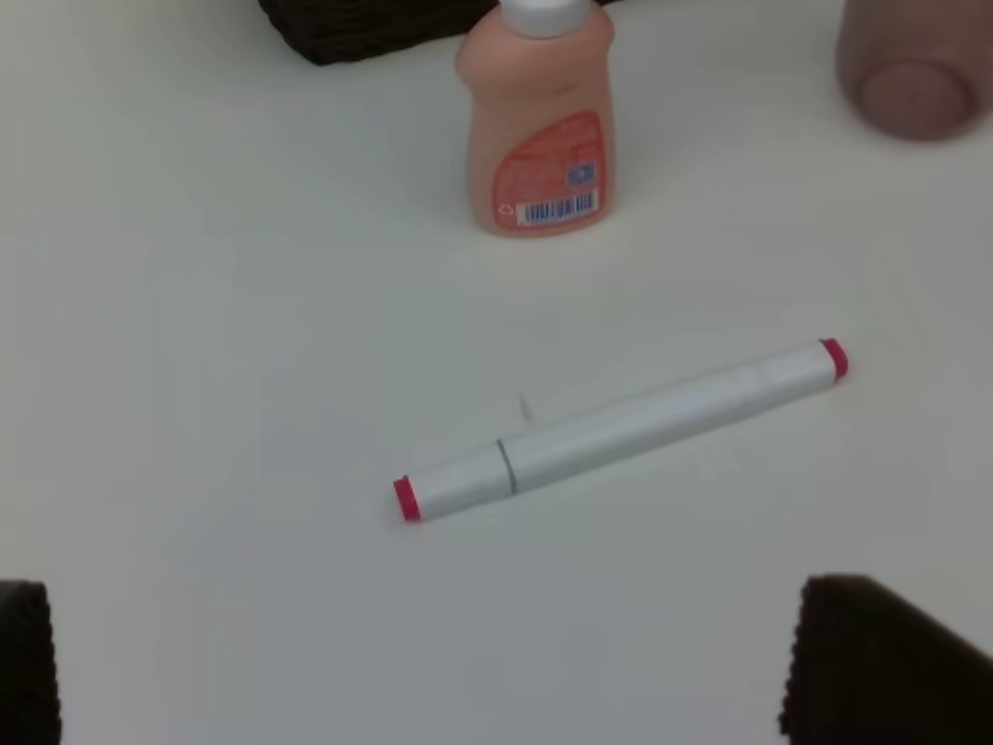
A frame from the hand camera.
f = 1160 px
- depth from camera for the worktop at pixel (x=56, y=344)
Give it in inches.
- 17.3 in
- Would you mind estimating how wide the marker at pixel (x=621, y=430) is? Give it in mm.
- 17 mm
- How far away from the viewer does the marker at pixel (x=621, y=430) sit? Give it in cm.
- 38.3 cm
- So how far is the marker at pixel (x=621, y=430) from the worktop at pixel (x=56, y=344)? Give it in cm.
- 21.1 cm
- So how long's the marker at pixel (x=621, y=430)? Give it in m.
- 0.156 m
